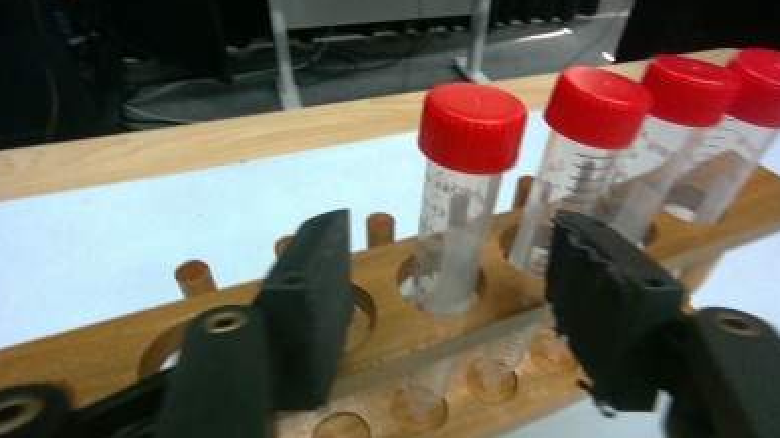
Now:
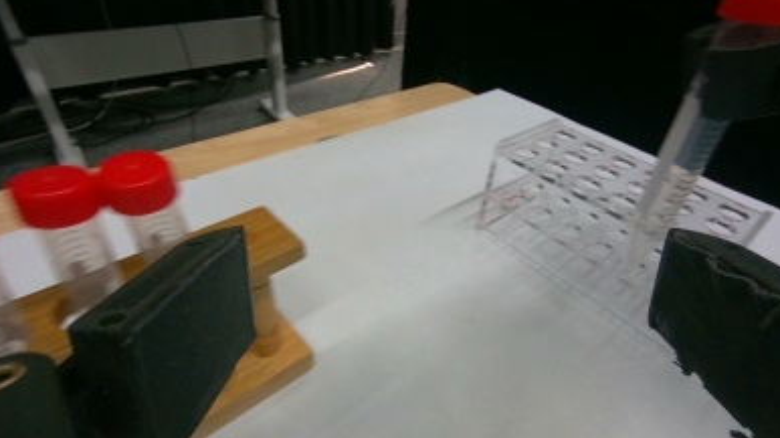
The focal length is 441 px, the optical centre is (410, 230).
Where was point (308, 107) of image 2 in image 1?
[500, 71]
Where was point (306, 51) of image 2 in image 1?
[504, 12]
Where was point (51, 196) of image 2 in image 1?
[716, 86]
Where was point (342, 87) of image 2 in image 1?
[536, 53]
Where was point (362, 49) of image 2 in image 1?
[563, 14]
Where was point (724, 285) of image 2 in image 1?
on the gripper
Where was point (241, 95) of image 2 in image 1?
[435, 51]
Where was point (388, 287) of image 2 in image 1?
[760, 275]
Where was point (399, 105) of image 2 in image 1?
hidden
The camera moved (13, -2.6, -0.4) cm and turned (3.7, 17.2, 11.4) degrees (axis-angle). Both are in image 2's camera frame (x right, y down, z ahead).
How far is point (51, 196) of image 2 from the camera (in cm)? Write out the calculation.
Same point in image 1: (716, 86)
Lens distortion: small
Without the rotation = (716, 86) rotated by (-3.7, -17.2, -11.4) degrees = (521, 96)
Disparity in x = 521 - 51 = 470 px
Pixels from centre = 521 - 410 = 111 px
Depth = (focal length * move right - pixels from centre * move ahead) / disparity = (441 * 13 - 111 * (-0.4)) / 470 = (5733 - (-44.4)) / 470 = 5777.4 / 470 = 12.3 cm
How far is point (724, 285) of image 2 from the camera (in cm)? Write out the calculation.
Same point in image 1: it moves with the camera, so can't triangulate
Estimated depth: about 7.0 cm
